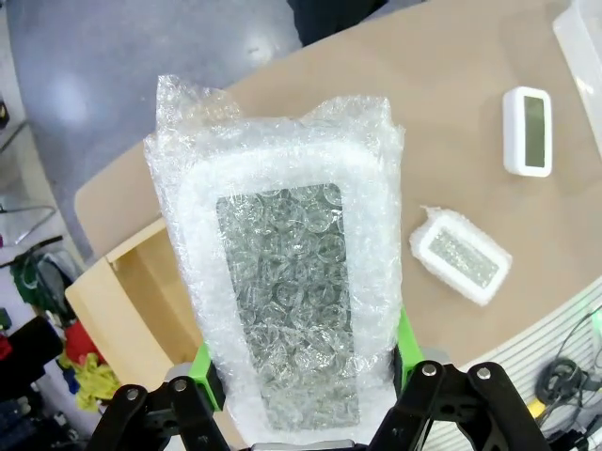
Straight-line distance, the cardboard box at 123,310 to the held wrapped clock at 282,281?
459mm
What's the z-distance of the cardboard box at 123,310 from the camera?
463mm
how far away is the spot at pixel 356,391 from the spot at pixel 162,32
1673mm
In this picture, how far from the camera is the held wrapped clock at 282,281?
107mm
